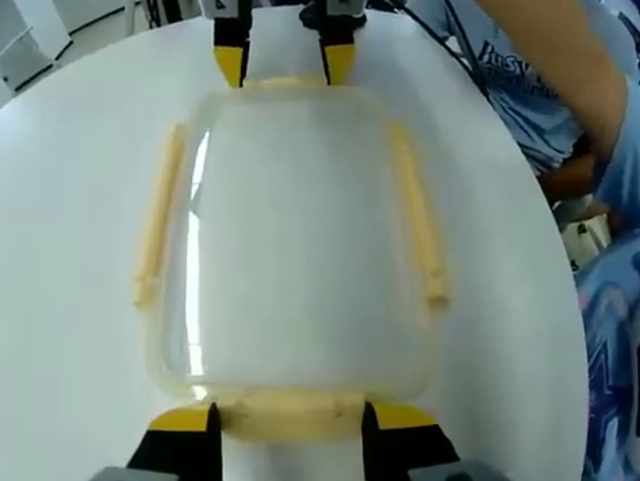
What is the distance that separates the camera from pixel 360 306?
134 mm

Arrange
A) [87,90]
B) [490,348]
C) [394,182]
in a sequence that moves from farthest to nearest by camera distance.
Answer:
[87,90] > [394,182] > [490,348]

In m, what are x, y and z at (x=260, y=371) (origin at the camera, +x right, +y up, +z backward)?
(-0.026, -0.059, -0.117)

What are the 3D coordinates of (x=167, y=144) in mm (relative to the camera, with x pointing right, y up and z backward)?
(-101, 68, -166)

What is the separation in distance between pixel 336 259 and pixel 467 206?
96 millimetres

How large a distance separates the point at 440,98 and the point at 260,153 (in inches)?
6.69

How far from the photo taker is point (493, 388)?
0.396ft

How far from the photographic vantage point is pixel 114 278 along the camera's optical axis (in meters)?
0.128

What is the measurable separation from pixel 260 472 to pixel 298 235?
12.0cm

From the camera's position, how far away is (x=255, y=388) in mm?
112

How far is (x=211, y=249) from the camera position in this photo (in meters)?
0.140

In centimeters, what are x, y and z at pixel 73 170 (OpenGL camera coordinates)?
(-19.2, 6.4, -15.9)

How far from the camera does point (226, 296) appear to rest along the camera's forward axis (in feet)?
0.428

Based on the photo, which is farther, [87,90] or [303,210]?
[87,90]

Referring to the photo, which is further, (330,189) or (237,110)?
(237,110)

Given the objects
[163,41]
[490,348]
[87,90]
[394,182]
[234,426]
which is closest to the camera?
[234,426]

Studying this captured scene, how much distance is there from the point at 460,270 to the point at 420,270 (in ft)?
0.088

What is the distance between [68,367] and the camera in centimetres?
10.2

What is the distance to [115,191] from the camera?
0.497 feet

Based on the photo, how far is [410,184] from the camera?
6.60 inches

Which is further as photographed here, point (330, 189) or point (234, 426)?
point (330, 189)

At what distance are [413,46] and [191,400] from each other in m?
0.377

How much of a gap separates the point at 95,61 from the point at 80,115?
6.04 inches
